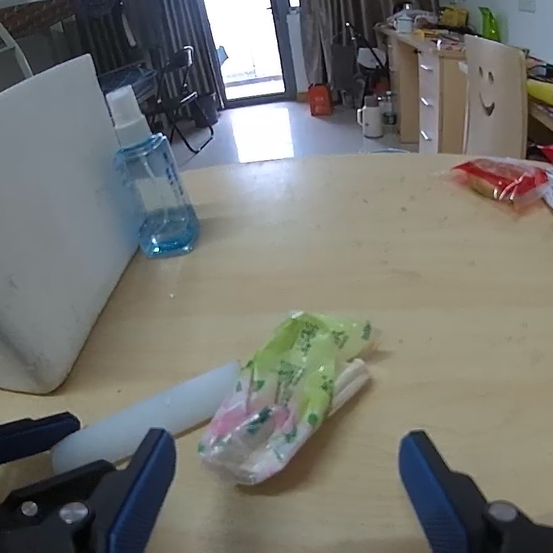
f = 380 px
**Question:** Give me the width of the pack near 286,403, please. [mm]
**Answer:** 37mm

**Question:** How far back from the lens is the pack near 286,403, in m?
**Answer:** 0.139m

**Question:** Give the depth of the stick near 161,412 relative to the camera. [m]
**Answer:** 0.169m

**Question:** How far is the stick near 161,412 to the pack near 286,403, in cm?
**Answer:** 6.6cm

